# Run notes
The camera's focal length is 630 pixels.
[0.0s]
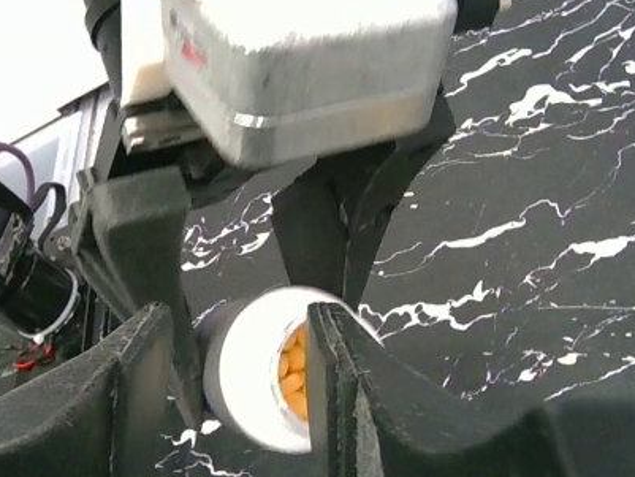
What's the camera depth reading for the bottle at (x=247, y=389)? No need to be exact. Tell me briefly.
18 centimetres from the camera.
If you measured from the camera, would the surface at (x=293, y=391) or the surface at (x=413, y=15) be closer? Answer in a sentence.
The surface at (x=413, y=15) is closer to the camera.
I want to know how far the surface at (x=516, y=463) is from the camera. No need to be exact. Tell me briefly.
Depth: 4 centimetres.
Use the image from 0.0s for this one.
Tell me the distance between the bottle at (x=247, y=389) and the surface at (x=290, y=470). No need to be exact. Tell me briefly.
Close to 19 centimetres.
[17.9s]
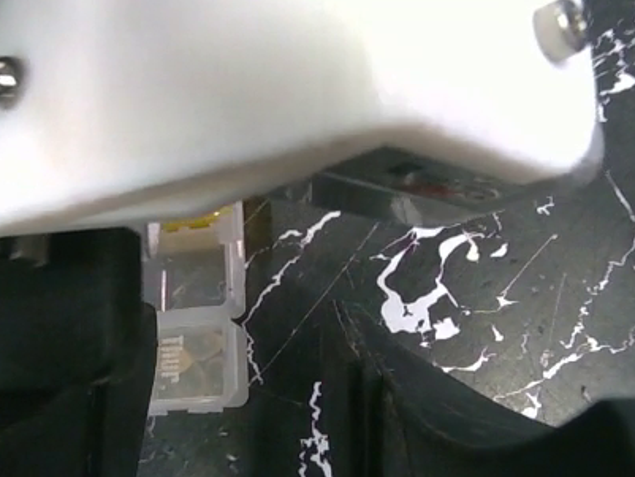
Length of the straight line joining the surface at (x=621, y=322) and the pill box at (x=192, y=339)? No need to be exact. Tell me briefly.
13 centimetres
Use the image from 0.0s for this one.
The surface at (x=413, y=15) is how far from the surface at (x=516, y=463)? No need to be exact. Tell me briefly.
approx 8 centimetres
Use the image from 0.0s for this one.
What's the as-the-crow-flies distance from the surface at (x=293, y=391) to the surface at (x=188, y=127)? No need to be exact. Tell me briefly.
Best guess: 8 centimetres.
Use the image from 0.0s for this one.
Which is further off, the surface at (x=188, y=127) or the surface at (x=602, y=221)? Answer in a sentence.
The more distant is the surface at (x=602, y=221).
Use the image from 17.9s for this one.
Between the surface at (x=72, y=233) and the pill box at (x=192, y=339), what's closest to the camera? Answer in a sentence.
That's the surface at (x=72, y=233).
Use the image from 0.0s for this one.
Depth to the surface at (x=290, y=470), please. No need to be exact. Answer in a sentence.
Its depth is about 35 centimetres.
